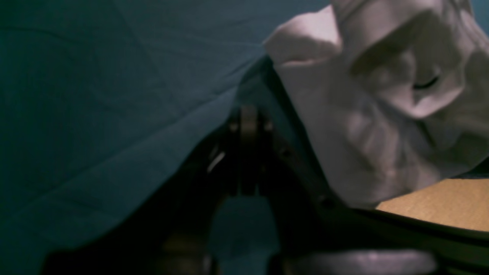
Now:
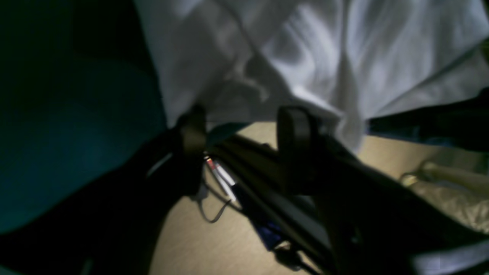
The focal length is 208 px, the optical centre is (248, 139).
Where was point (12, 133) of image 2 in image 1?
[250, 215]
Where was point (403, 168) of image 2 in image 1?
out of view
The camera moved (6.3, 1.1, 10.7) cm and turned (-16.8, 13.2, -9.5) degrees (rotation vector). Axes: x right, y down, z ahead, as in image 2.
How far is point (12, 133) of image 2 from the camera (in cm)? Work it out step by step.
Match in image 1: (250, 215)
Lens distortion: too large to triangulate
Depth ≈ 9.9 cm
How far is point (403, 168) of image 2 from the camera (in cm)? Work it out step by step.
Match in image 1: out of view, so can't triangulate
Depth ≈ 134.1 cm
